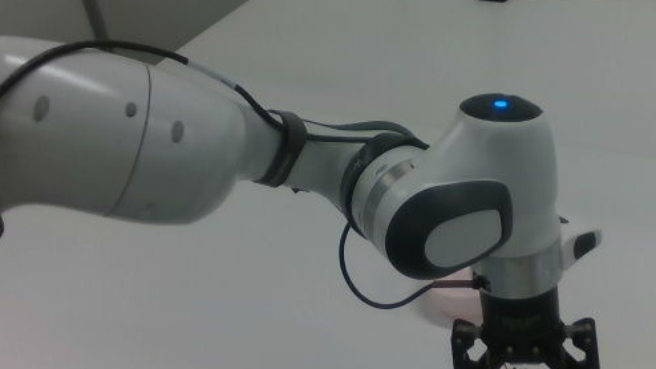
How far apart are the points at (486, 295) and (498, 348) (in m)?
0.08
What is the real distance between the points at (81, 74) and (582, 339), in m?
0.52
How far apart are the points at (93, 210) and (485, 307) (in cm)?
38.5
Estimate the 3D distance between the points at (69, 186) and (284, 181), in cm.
22.8
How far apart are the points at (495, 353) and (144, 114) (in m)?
0.45
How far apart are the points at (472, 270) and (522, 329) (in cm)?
7.3
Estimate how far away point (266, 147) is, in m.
0.68
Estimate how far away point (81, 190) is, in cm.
51.2
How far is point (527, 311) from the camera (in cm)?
73.9
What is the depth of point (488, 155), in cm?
65.3
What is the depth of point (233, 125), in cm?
56.0
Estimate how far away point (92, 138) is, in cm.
49.8
